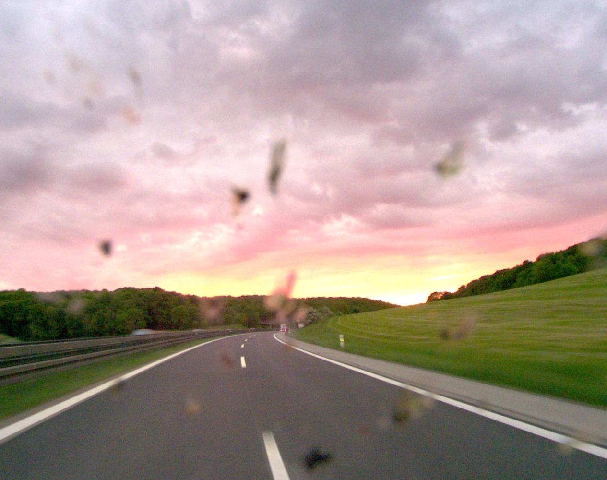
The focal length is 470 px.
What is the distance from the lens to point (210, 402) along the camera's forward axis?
29.3 ft

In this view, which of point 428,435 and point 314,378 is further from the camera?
point 314,378

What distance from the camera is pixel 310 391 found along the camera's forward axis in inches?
421

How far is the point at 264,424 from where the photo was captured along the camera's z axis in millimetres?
6921

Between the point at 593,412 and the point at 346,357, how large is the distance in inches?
582

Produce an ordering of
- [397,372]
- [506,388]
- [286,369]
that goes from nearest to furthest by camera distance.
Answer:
[506,388], [397,372], [286,369]

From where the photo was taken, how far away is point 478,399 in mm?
9676

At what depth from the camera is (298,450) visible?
5.50 meters

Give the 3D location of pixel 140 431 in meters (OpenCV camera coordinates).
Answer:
(-2.36, 2.71, 6.14)

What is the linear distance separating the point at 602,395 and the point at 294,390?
236 inches

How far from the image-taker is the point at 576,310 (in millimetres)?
46469

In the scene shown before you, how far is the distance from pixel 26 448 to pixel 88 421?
5.39 ft

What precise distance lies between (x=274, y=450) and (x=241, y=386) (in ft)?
20.1

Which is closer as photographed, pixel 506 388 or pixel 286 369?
pixel 506 388

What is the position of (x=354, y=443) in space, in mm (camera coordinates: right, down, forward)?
(654, 2588, 5853)

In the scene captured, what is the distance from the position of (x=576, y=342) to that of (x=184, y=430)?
2365 centimetres

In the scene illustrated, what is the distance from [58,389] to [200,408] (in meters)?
4.14

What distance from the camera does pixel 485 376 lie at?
13.3 meters

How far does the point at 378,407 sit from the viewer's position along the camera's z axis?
8688mm

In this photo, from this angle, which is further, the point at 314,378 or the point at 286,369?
the point at 286,369

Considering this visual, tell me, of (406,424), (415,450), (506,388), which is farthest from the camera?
(506,388)

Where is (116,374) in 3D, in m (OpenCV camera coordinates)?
(-6.12, 4.27, 14.03)

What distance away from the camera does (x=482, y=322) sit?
153 ft
